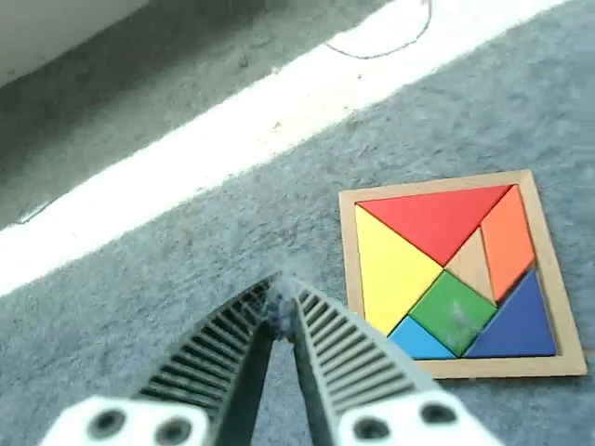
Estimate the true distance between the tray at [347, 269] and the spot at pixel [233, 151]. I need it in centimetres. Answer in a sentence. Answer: Going straight from the tray at [347, 269] to the spot at pixel [233, 151] covers 13.4 cm.
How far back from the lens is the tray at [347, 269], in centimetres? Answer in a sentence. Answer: The scene depth at the tray at [347, 269] is 26.9 cm.
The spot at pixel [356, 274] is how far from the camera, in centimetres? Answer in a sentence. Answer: The distance from the camera to the spot at pixel [356, 274] comes out to 26.6 cm.
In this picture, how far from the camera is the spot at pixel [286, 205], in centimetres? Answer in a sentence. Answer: The distance from the camera to the spot at pixel [286, 205] is 30.3 cm.
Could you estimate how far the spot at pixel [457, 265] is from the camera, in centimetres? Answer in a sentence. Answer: The estimated depth of the spot at pixel [457, 265] from the camera is 25.8 cm.
